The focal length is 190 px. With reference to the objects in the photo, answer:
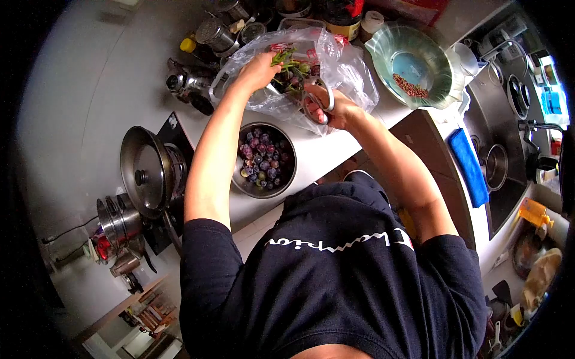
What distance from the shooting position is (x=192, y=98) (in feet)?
1.470

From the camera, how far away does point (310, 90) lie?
32.2 centimetres

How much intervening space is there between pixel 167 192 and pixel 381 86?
0.688 m

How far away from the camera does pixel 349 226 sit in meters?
0.269

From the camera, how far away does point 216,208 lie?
0.233 metres

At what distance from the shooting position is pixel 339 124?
32.0cm

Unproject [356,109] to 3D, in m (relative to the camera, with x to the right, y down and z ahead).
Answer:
(0.106, -0.107, 0.289)

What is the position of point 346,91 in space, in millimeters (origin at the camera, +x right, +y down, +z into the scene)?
(106, -162, 339)

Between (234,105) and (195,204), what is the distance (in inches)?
6.23

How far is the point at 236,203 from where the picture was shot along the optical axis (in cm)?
51.2

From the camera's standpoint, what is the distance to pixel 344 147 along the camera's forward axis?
48.5 centimetres

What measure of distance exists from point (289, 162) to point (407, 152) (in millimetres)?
287

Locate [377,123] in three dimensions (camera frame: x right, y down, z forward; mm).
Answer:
(140, -81, 280)

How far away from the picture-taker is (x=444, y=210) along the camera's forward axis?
0.206m

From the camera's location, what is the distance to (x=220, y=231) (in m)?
0.218

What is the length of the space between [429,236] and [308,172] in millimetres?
353

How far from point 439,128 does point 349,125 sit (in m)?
0.349
